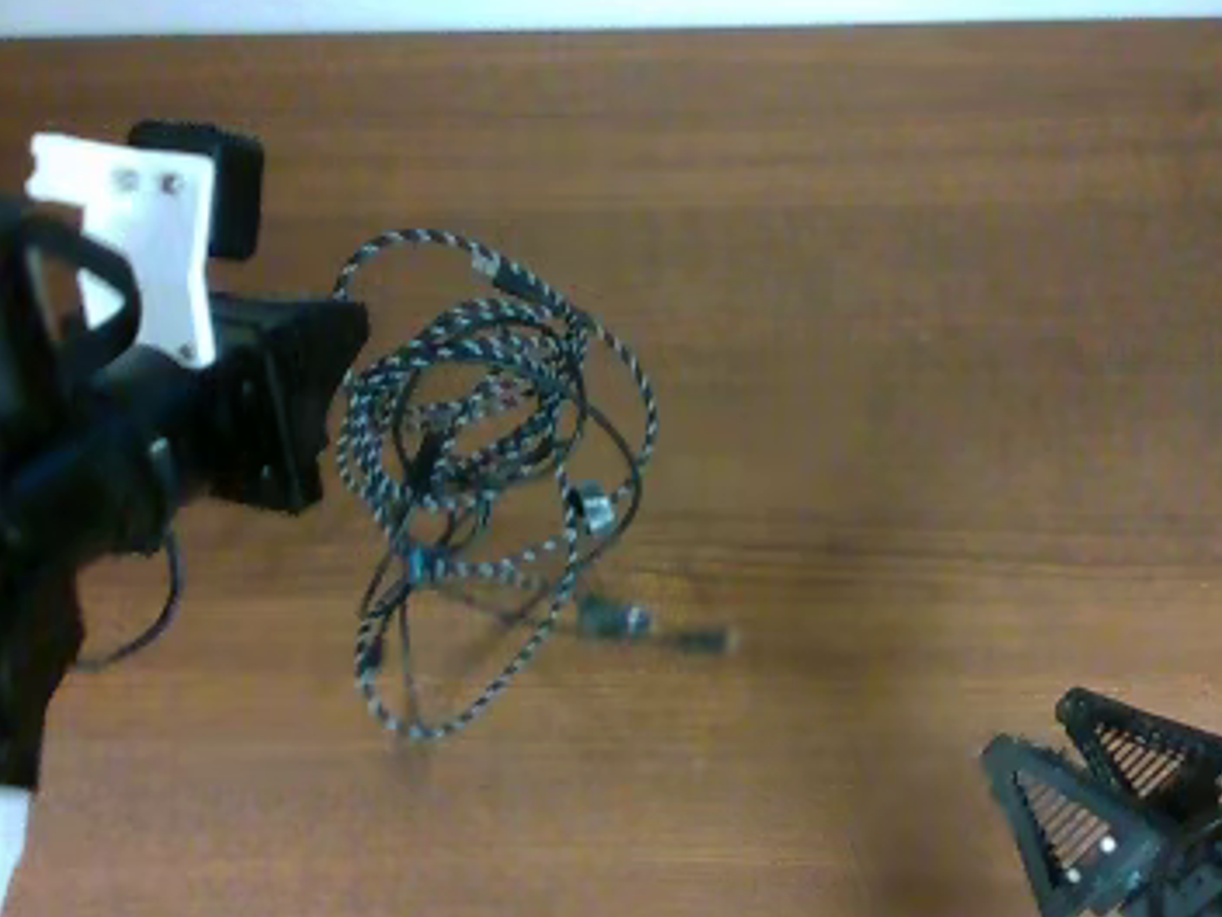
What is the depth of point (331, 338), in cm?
62.6
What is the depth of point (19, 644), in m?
0.429
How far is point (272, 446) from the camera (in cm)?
54.4
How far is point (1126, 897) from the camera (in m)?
0.622
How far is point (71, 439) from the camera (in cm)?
50.0
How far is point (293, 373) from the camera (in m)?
0.536
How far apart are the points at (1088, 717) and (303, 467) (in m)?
0.394
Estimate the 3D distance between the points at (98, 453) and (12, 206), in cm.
8.2
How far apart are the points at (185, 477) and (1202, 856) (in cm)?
41.3
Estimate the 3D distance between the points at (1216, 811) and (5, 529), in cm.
48.0
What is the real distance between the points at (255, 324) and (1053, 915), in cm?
38.8
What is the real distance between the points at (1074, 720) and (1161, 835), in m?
0.134
